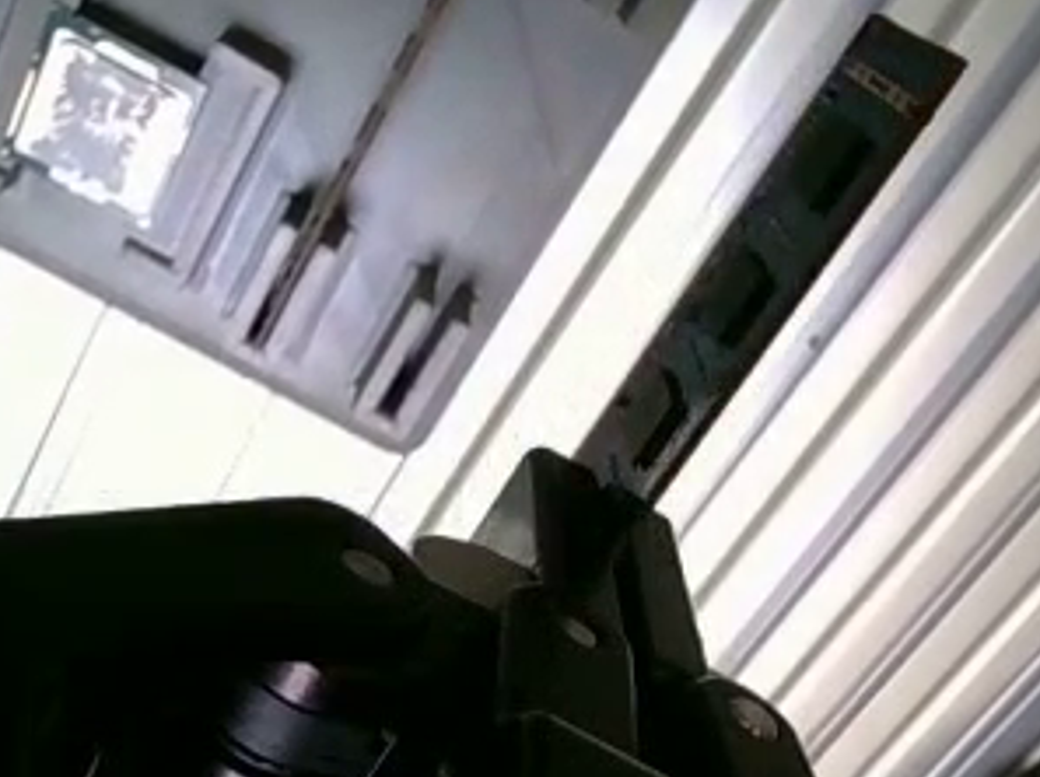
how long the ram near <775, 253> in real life ~5.4 centimeters
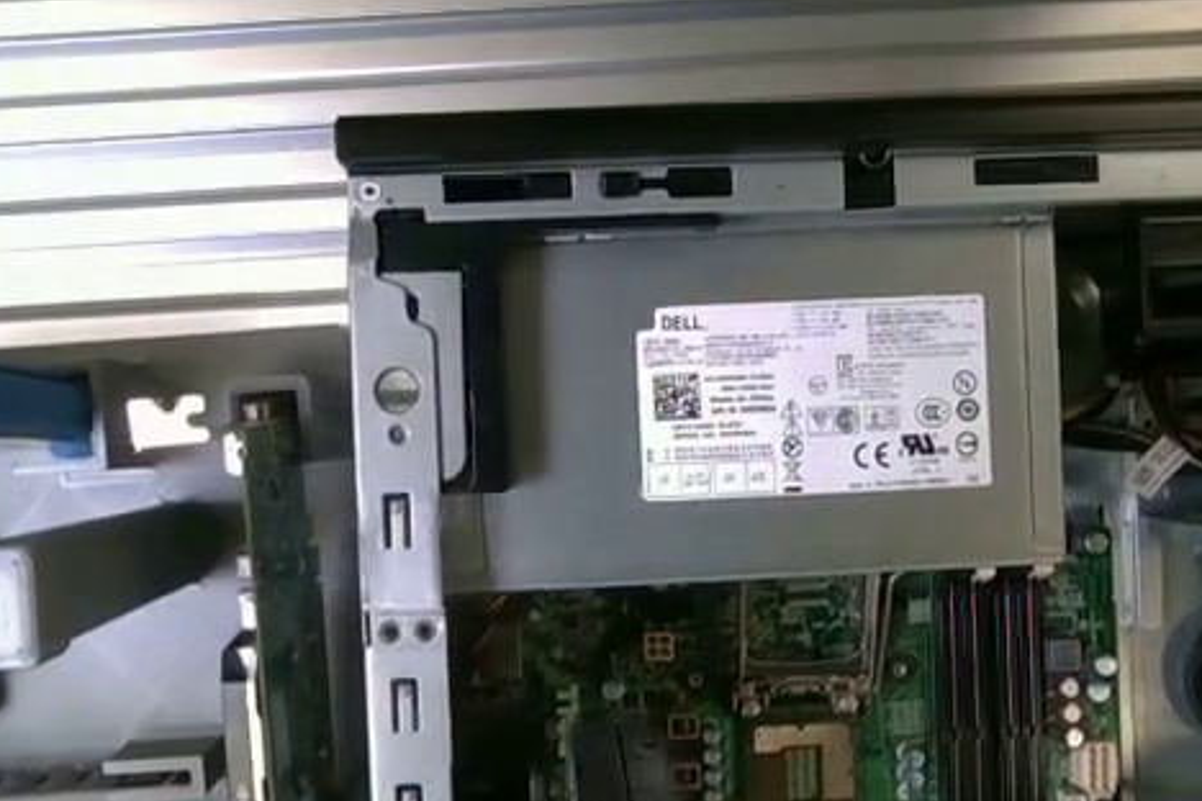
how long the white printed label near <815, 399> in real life ~7.8 centimeters
